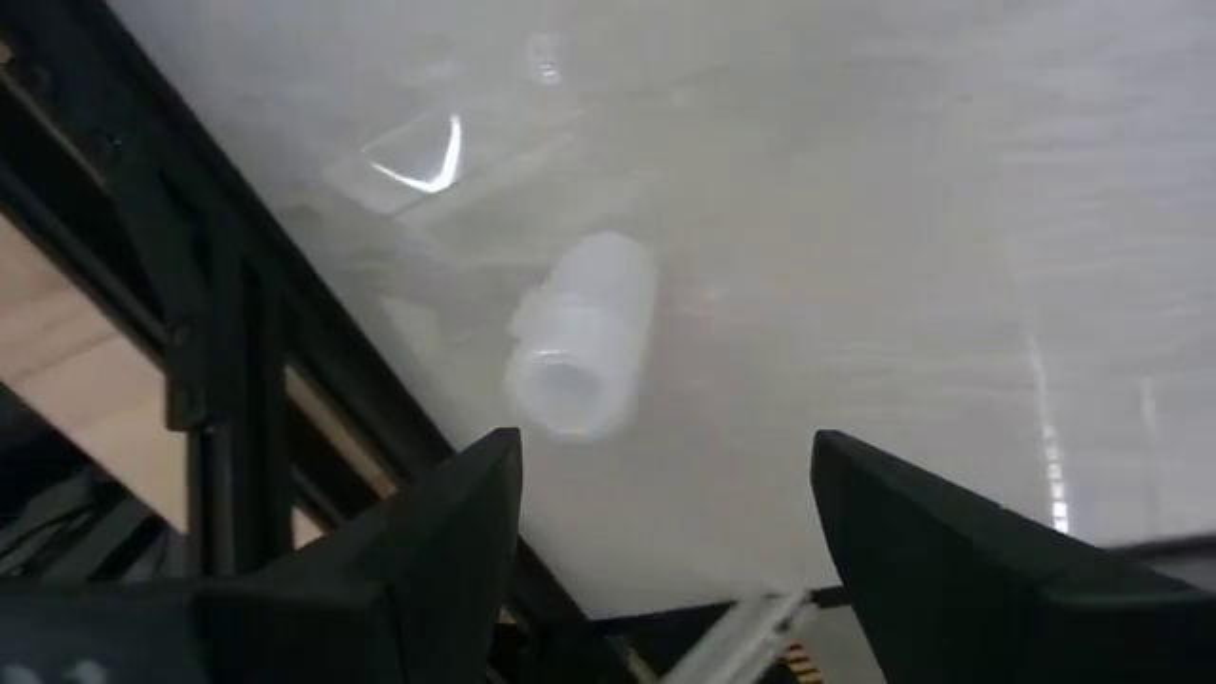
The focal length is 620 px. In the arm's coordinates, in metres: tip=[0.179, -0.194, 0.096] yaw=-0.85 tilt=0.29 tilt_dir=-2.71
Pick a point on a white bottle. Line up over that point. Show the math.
White bottle: pixel (580, 323)
Spot straight below the gripper: (674, 207)
Error right in the image ≈ -0.024 m
Error up in the image ≈ -0.011 m
Image right, in the arm's axes = (cos(yaw), sin(yaw)) = (cos(-0.85), sin(-0.85)) = (0.660, -0.751)
Image up, in the arm's axes = (-sin(yaw), cos(yaw)) = (0.751, 0.660)
Move = error right * image right + error up * image up = -0.024 * (0.660, -0.751) + (-0.011) * (0.751, 0.660) = (-0.024, 0.011) m
Target = tip + move = (0.179, -0.194) + (-0.024, 0.011) = (0.155, -0.183) m
Length of the move = sqrt((-0.024)^2 + 0.011^2) = 0.026 m
Lined up already (within 0.02 m)? 0.026 >= 0.02, so no
